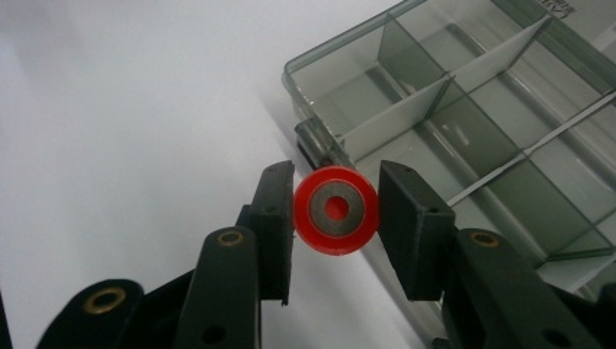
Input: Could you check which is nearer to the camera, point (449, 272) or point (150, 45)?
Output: point (449, 272)
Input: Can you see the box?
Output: Yep
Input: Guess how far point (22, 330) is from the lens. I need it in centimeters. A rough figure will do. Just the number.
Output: 16
